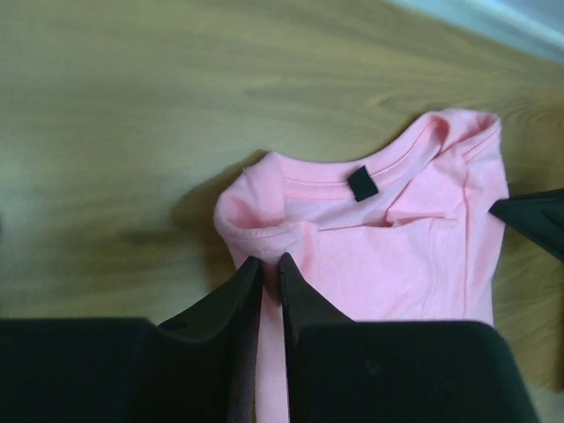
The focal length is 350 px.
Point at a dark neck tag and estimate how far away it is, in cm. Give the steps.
Pixel: (363, 187)
Edges: (354, 172), (368, 197)
Size in pixels = √((368 − 354)² + (197 − 172)²) = 29 px
Actual size ≈ 1.8 cm
Distance = focal length × actual size ÷ size in pixels = 350 × 1.8 ÷ 29 = 21.7 cm
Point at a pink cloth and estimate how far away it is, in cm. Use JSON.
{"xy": [410, 253], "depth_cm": 24.5}
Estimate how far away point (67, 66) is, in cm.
13.7
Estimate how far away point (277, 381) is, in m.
0.199
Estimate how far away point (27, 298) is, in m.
0.140
